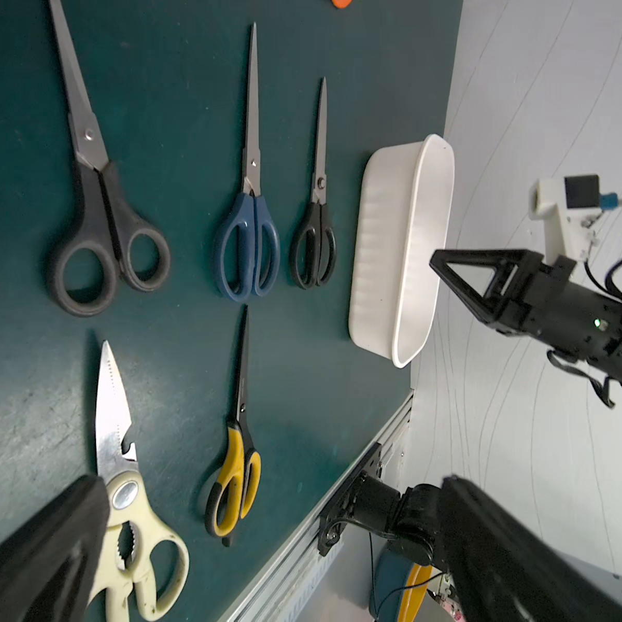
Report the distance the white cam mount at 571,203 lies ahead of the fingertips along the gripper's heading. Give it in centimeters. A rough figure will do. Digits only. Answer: 25
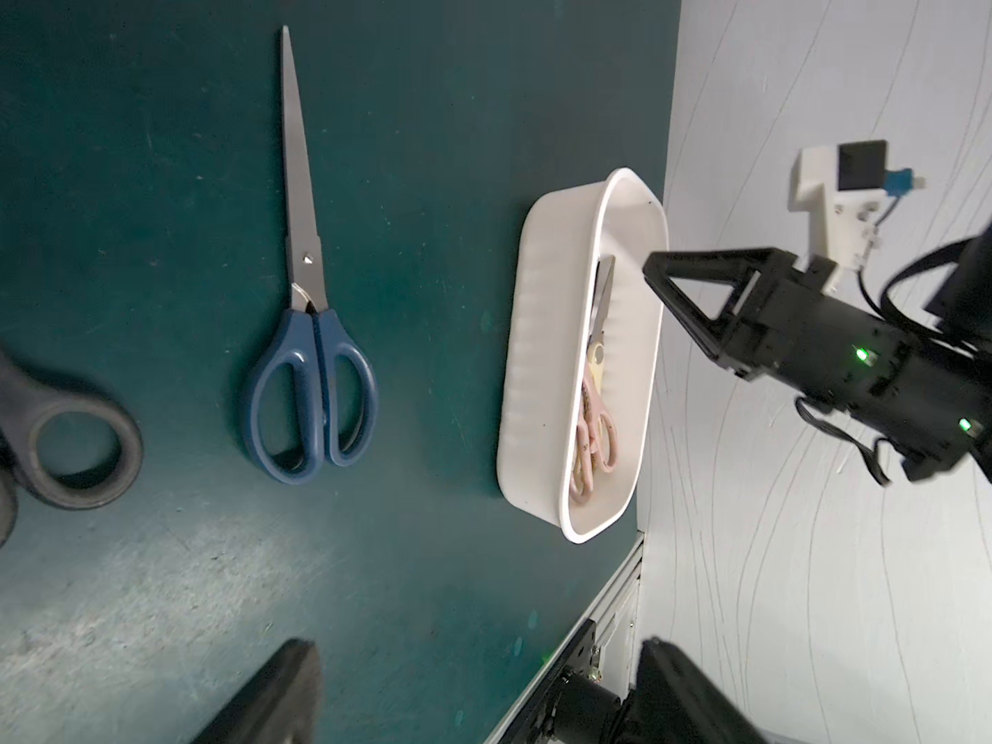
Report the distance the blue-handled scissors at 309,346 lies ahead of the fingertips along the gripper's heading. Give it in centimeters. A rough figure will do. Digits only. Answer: 12
